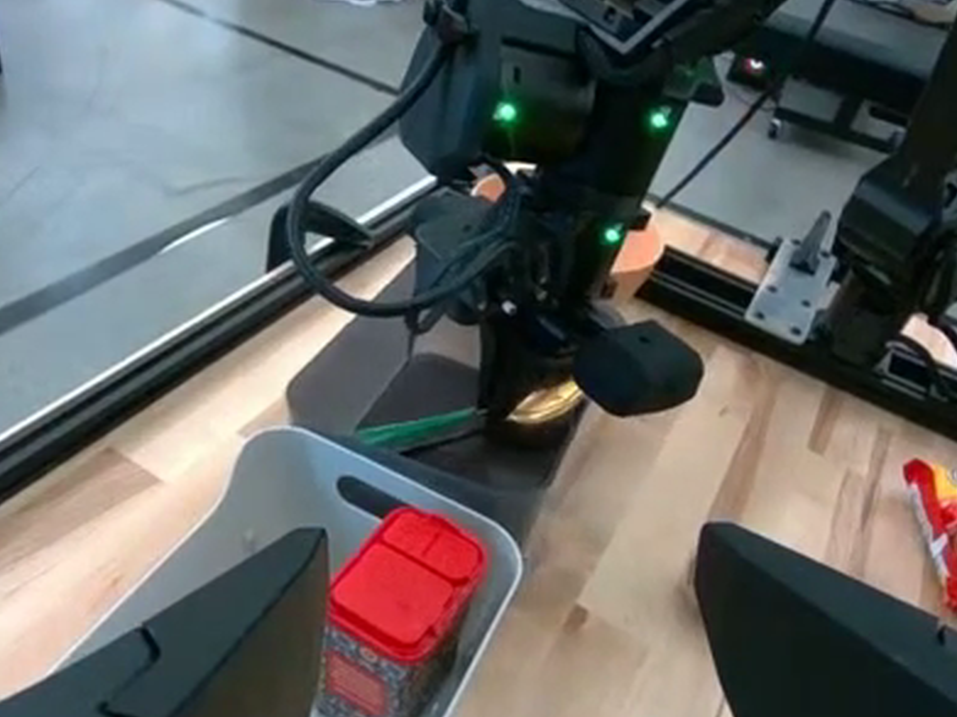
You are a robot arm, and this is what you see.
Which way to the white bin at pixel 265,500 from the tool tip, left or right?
left
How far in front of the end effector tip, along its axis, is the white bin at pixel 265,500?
about 25.1 cm
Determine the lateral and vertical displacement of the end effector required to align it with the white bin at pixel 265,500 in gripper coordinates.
left: 9.8 cm, then down: 11.3 cm
